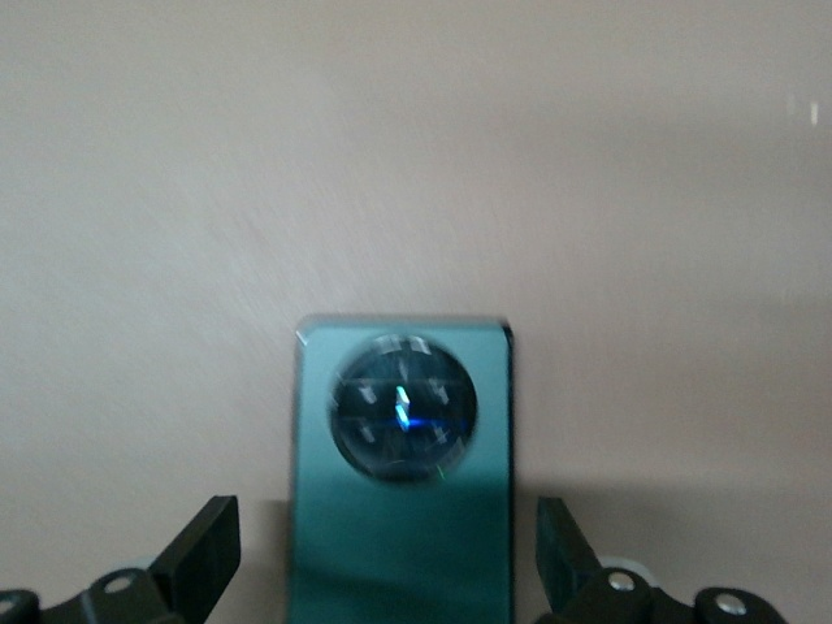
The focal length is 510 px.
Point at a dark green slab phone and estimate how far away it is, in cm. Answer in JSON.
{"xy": [403, 501], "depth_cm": 15.7}
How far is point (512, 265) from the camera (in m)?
0.179
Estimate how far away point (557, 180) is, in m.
0.184
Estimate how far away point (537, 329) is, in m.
0.175
